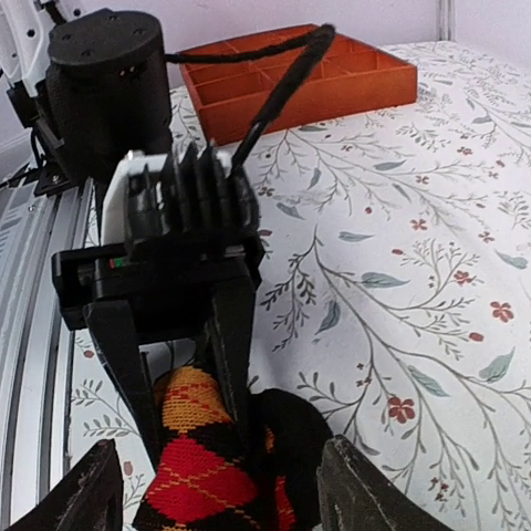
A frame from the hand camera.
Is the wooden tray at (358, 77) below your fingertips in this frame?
No.
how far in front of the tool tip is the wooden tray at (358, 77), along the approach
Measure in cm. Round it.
Approximately 36 centimetres.
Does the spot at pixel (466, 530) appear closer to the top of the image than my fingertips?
No.
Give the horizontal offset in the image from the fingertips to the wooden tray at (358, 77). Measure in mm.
Right: 161 millimetres.
